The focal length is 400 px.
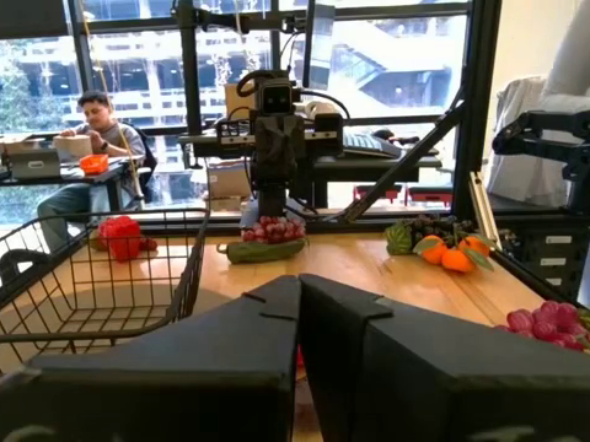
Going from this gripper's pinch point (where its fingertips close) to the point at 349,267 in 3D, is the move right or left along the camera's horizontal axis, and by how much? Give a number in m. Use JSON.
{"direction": "right", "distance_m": 0.082}

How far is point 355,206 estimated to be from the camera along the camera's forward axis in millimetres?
784

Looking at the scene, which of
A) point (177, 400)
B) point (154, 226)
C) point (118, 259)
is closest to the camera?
point (177, 400)

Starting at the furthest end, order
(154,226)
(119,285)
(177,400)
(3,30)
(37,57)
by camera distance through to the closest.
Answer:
(37,57) > (3,30) > (154,226) > (119,285) > (177,400)

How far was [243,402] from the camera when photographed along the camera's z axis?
35 millimetres

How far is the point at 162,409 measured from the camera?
0.035 meters

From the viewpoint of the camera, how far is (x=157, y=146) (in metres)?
2.629

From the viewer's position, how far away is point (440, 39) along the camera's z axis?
2.599 metres

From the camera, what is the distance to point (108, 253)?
689mm

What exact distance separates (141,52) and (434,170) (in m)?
2.301

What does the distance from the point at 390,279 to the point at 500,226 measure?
0.342 m

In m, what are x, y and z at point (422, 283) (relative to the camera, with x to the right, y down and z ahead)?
(0.174, 0.086, 0.564)

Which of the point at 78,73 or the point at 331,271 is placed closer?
the point at 331,271

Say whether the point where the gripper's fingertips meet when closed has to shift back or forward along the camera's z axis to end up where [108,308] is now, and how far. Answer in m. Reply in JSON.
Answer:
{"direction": "forward", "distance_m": 0.403}

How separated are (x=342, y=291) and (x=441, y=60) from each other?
2908mm

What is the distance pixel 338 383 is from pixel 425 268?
57.3 centimetres

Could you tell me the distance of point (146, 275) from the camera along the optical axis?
2.013 feet

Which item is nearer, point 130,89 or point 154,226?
point 154,226

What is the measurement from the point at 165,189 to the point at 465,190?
2.293 m

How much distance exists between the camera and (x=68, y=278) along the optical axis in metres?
0.609

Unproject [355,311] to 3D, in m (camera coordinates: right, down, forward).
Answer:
(0.010, 0.016, 0.070)

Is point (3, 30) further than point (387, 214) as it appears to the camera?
Yes

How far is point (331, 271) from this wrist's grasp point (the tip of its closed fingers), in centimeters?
50.4

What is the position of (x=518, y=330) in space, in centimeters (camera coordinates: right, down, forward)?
(20.2, 10.0, 37.6)

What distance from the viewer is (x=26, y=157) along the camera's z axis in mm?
1785

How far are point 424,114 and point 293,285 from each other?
112.52 inches

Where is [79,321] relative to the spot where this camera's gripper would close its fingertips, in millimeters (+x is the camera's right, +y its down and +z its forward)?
(-277, 108, 374)
